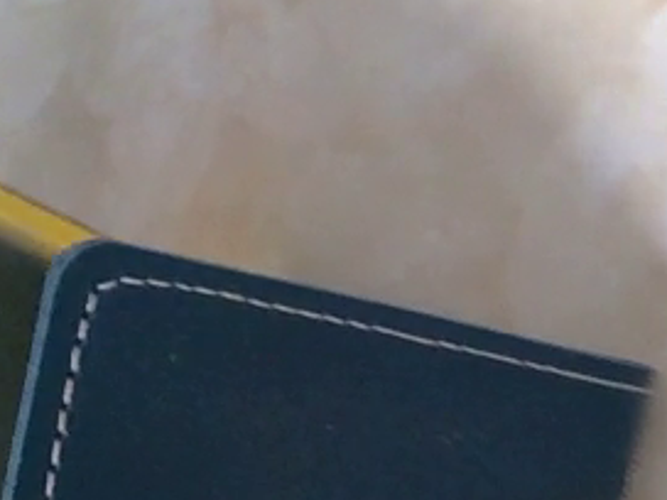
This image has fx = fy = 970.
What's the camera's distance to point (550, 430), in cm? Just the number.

12.0

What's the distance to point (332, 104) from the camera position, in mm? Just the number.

170

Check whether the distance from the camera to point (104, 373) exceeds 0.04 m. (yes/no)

Yes.

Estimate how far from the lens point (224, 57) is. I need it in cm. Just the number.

18.6

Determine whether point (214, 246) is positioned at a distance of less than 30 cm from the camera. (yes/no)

Yes.

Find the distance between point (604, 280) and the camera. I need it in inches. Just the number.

5.4

